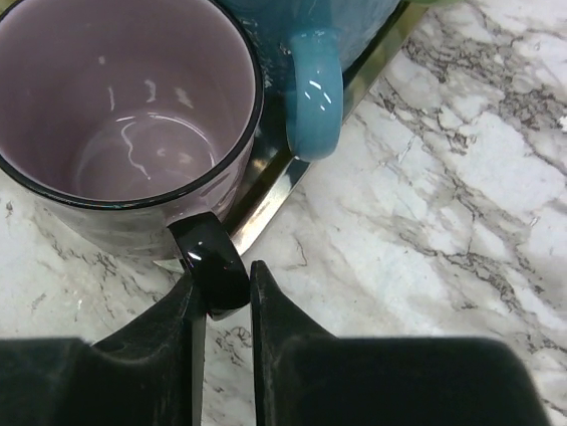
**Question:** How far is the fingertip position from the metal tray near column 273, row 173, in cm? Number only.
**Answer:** 7.4

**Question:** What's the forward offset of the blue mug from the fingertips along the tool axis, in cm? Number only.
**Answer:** 4.7

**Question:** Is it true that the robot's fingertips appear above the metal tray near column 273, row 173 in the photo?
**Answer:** no

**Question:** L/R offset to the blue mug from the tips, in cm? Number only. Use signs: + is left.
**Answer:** -2.6

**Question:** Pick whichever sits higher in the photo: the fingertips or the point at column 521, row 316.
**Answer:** the fingertips

